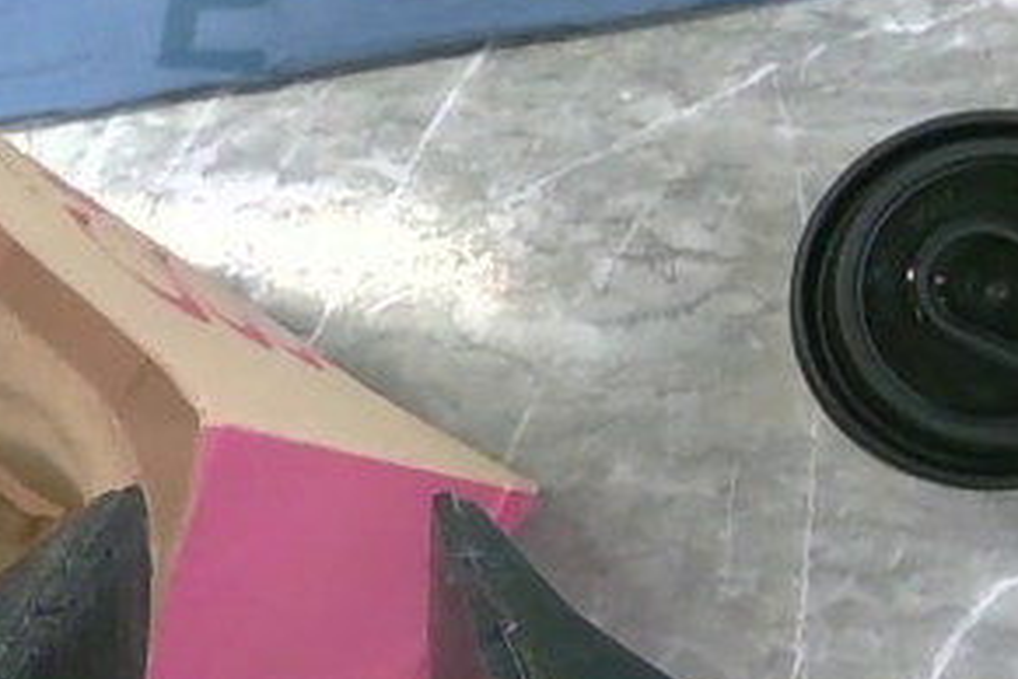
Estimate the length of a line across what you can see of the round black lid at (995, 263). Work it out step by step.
Actual span ≈ 8.8 cm
Edges: (995, 113), (995, 488)
Apparent span = 488 - 113 = 375 px
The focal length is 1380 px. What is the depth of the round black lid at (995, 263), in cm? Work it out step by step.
Distance = focal length * actual span / apparent span = 1380 * 8.8 / 375 = 32.4 cm
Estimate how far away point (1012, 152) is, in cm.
31.2
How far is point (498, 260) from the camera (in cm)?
44.8
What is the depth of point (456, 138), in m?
0.456
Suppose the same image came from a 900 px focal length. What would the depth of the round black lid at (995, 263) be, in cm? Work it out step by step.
Distance = focal length * actual span / apparent span = 900 * 8.8 / 375 = 21.1 cm
